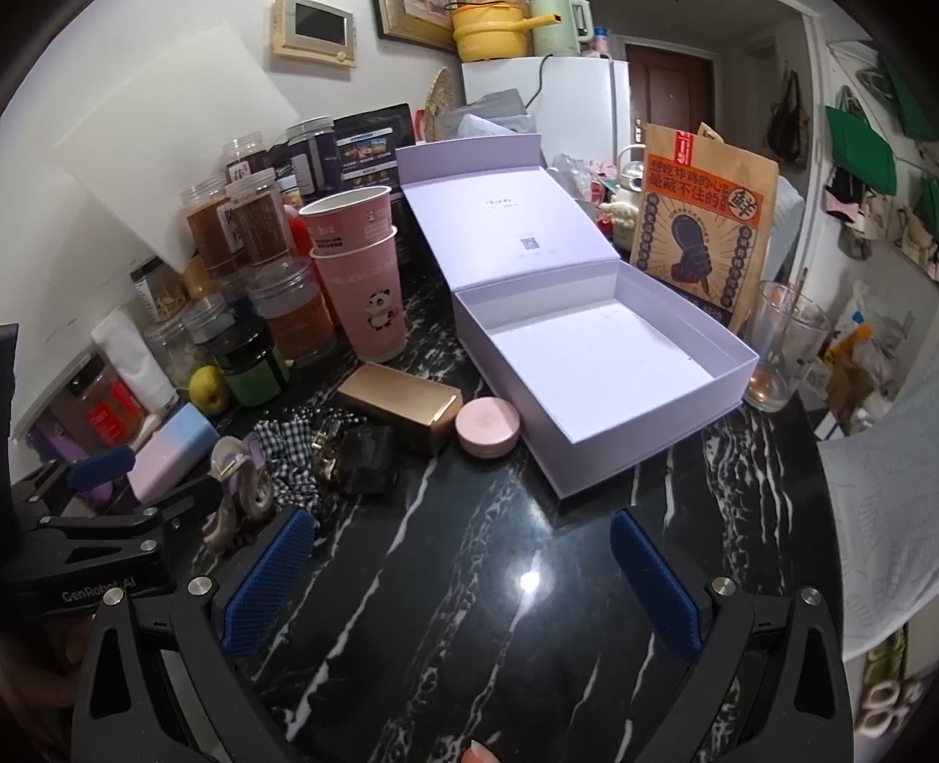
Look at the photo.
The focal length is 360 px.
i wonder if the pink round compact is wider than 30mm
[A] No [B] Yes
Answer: [B]
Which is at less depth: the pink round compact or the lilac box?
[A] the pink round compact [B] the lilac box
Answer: [A]
